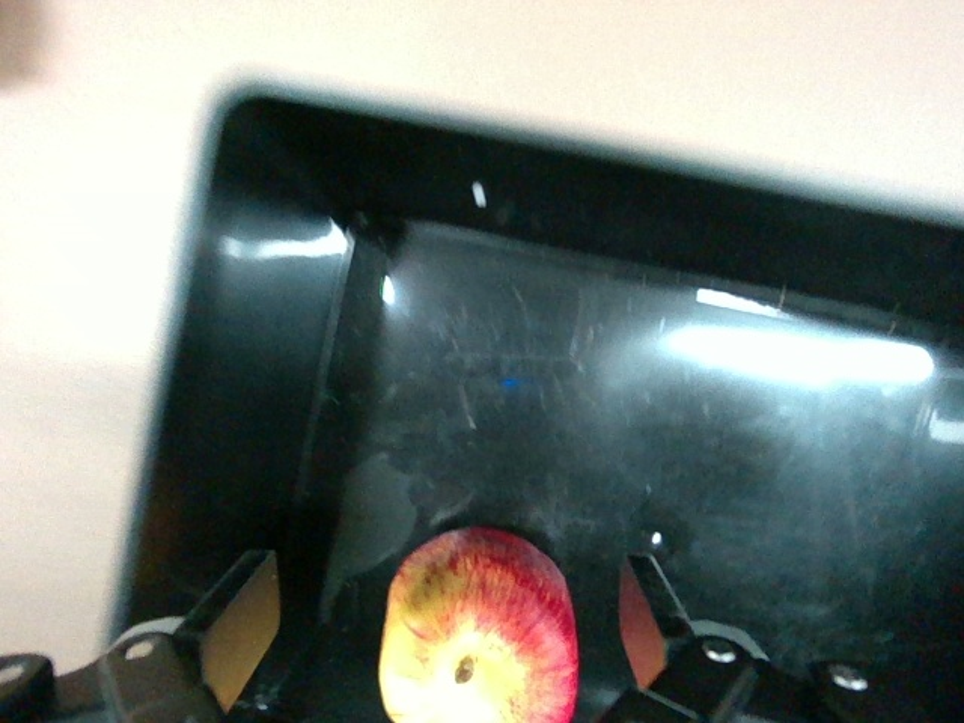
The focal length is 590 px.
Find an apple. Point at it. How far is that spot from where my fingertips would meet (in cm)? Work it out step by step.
Where the fingertips would meet: at (450, 588), depth ≈ 16.4 cm
Apple: at (478, 633), depth ≈ 17.5 cm
Forward = object depth - fingertip depth = 17.5 - 16.4 = 1.1 cm
Right of the fingertips ≈ 0.8 cm
Down from the fingertips ≈ 1.7 cm
Straight-line distance = √(forward² + right² + down²) = √(1.1² + 0.8² + 1.7²) = 2.2 cm
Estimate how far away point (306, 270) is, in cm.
21.3
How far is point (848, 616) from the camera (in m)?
0.23
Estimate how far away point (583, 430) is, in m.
0.24
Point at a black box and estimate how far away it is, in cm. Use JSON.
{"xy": [265, 392], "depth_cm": 20.3}
